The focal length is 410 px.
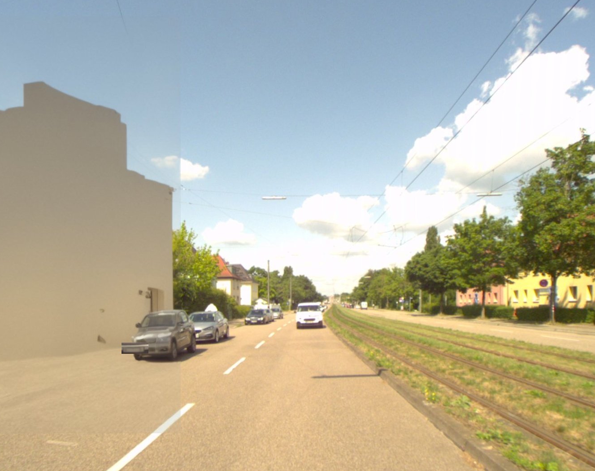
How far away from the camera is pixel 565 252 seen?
3056 cm

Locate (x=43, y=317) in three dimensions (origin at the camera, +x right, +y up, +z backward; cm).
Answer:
(-1274, -418, -2013)

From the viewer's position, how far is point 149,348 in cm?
1107

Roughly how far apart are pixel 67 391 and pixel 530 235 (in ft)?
101

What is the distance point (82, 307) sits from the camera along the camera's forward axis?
23755 mm

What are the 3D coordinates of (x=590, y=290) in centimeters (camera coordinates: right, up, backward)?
(2524, -483, -3468)

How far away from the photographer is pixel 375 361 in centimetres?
1095

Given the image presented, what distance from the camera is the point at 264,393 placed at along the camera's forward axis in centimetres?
752

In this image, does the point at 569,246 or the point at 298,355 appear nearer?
the point at 298,355

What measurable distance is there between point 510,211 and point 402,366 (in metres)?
27.1

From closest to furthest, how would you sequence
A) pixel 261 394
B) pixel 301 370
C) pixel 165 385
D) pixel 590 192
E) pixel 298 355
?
pixel 261 394
pixel 165 385
pixel 301 370
pixel 298 355
pixel 590 192

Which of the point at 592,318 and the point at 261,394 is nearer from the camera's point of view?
the point at 261,394

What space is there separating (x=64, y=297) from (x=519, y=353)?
22079 millimetres

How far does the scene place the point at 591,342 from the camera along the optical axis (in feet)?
62.9

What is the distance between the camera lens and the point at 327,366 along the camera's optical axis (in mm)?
10925

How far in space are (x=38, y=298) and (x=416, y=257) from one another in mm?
51492

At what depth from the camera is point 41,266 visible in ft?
67.2

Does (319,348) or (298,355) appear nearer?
(298,355)

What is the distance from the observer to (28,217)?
65.3ft

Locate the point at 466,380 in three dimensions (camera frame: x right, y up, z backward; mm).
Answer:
(3684, -3148, -8451)

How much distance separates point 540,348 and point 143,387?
14.9 meters

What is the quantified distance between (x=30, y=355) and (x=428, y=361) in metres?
13.5

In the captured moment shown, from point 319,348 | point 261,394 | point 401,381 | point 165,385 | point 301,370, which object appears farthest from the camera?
point 319,348
